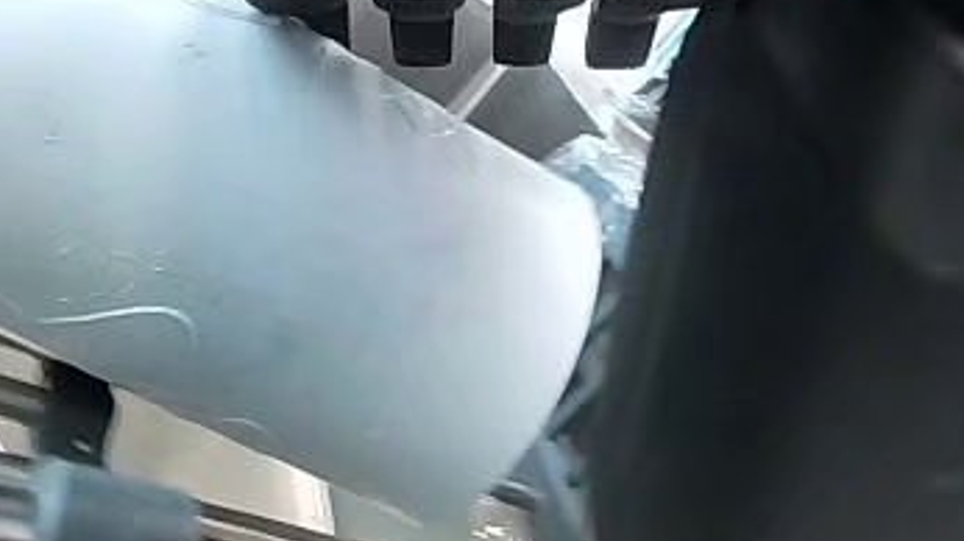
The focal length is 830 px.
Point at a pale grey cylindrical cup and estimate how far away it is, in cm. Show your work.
Position in the image: (235, 277)
Opposite edges: (151, 402), (336, 49)
Apparent size = √((336 − 151)² + (402 − 49)²) = 399 px
Real size ≈ 5.6 cm
Depth = focal length × real size ÷ apparent size = 830 × 5.6 ÷ 399 = 11.6 cm
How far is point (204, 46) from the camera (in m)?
0.115
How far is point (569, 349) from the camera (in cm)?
13.1
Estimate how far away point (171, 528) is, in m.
0.078
